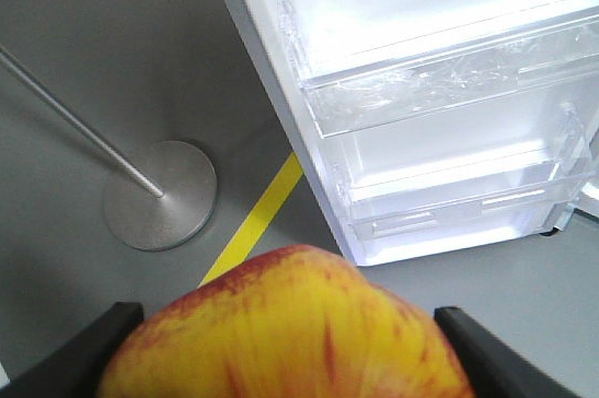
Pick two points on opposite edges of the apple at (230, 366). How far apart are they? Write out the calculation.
Real span ≈ 6.0 cm
Edges: (107, 366), (460, 366)
Span in the image = 460 − 107 = 353 px
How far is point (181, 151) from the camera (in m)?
1.308
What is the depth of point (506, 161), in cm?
65.6
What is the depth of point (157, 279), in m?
1.212
